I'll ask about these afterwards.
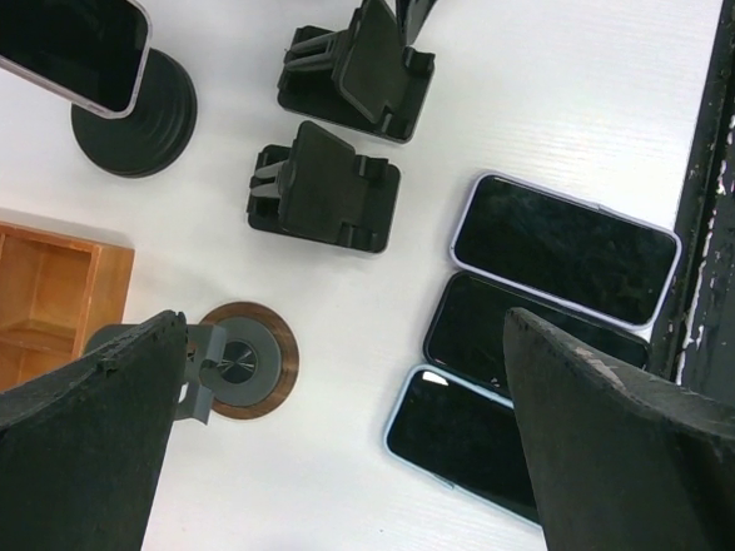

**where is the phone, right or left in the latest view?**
right

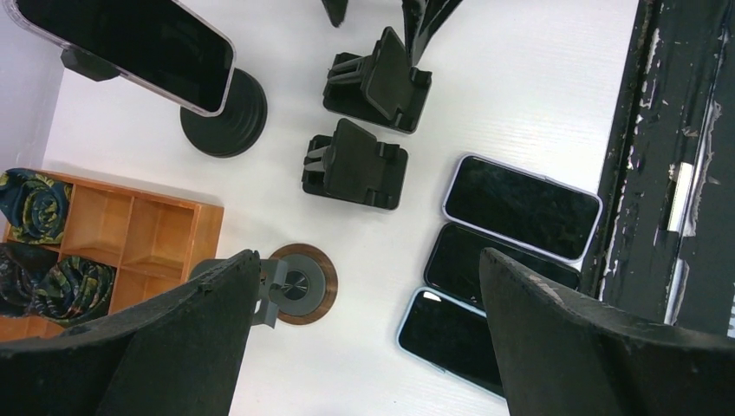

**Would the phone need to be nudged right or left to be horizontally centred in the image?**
left

